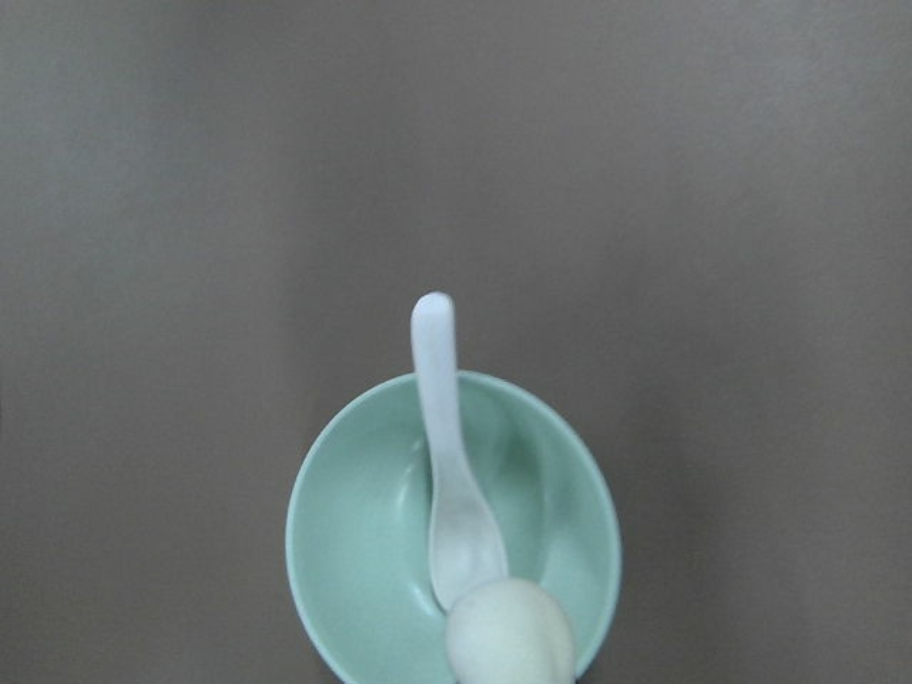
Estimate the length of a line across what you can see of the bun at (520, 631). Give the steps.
Real span ≈ 3.3 cm
Endpoints: (446, 631), (570, 631)
Span in the image = 570 − 446 = 124 px
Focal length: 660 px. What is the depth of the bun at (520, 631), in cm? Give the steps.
Depth = focal length × real span ÷ span in the image = 660 × 3.3 ÷ 124 = 17.6 cm
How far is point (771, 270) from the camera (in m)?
0.288
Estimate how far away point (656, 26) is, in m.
0.319
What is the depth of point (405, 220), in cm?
34.2
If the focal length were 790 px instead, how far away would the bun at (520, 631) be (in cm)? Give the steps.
Depth = focal length × real span ÷ span in the image = 790 × 3.3 ÷ 124 = 21.0 cm
